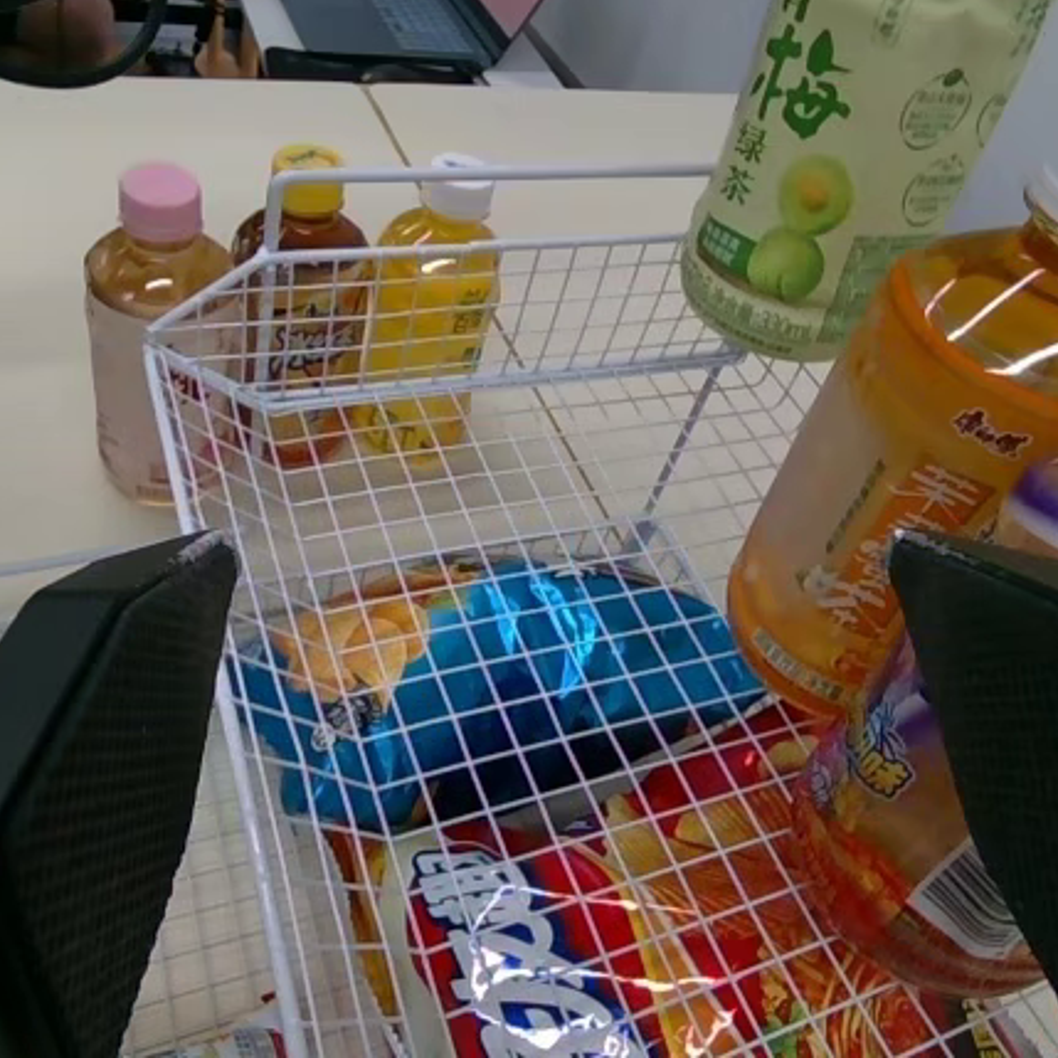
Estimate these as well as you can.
distance from camera to the yellow bottle at (432, 299)? -> about 0.435 m
Straight-line distance, the yellow bottle at (432, 299) to the pink cap at (159, 193)? -> about 0.124 m
is the pink cap at (159, 193) thinner than 0.01 m across
Return a boolean. -> false
